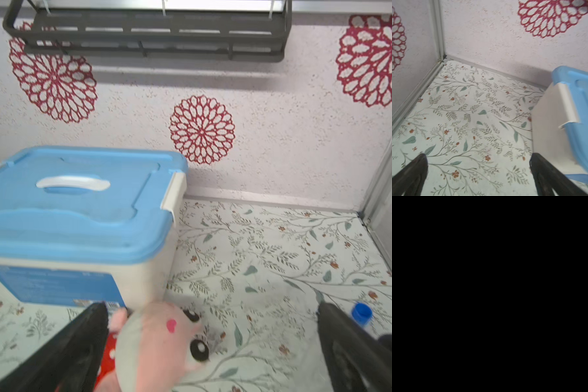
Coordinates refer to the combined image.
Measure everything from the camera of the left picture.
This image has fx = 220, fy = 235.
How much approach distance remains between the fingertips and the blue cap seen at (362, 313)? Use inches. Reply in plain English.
Ignoring sideways offset, the blue cap seen at (362, 313) is ahead of the fingertips along the gripper's axis by 2.9 in.
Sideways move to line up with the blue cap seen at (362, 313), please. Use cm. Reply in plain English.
The lateral offset of the blue cap seen at (362, 313) from the gripper fingertips is 14.4 cm right.
